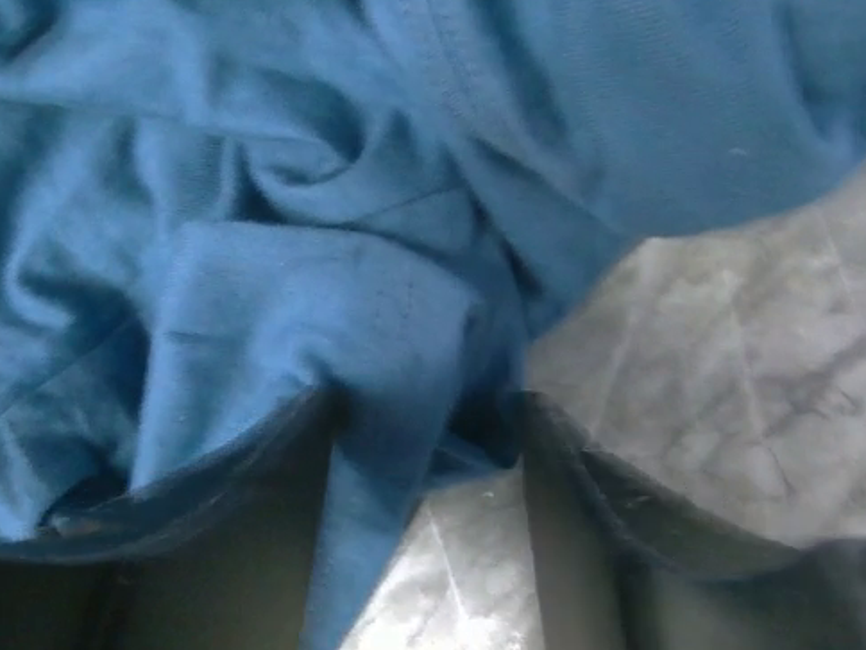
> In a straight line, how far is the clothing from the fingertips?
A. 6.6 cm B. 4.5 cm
A
